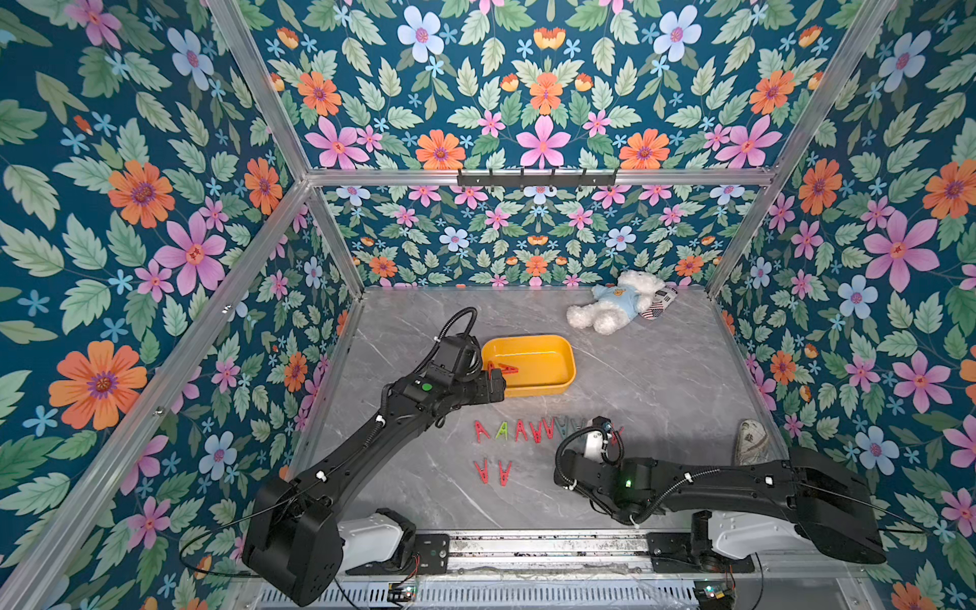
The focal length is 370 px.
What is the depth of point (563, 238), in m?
1.118
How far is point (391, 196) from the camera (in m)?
1.004
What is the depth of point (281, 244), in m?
0.892
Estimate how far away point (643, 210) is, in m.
1.049
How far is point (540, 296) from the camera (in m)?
1.225
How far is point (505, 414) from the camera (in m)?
0.952
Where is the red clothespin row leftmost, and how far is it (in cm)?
(480, 428), 91.9 cm
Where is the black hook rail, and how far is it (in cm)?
(492, 179), 93.8 cm
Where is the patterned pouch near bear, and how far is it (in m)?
(663, 297), 1.159 m
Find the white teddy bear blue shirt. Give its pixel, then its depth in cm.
(614, 305), 108.0 cm
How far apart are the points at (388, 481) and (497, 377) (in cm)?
38.0
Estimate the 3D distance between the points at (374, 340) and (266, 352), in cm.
29.5
